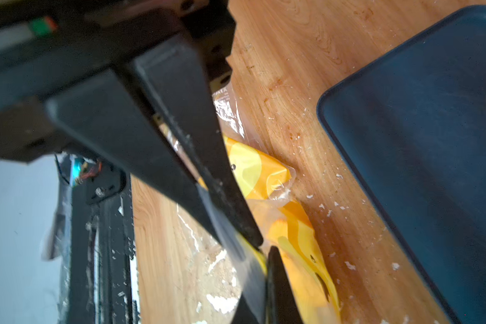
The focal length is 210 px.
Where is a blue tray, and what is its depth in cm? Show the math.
Position in the image: (434, 123)
Opposite edges: (445, 18), (445, 311)
Apparent span = 311 - 18 = 293 px
Actual span ≈ 33.3 cm
Depth = focal length * actual span / apparent span = 210 * 33.3 / 293 = 23.9 cm
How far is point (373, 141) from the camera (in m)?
0.268
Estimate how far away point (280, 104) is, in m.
0.328
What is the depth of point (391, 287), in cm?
21.6
